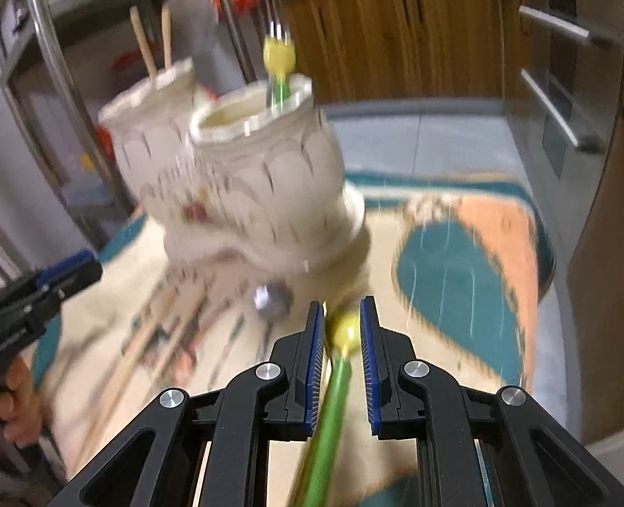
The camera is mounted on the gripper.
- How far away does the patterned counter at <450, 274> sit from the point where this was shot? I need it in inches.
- Estimated at 7.5 in.
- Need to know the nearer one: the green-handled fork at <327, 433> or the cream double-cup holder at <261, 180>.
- The green-handled fork is closer.
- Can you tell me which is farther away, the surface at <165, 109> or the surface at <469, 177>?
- The surface at <469, 177> is more distant.
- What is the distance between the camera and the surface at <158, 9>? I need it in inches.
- I'd say 29.1 in.
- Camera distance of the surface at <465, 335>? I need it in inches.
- It's roughly 6.2 in from the lens.
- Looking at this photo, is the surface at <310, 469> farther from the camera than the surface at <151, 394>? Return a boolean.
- False
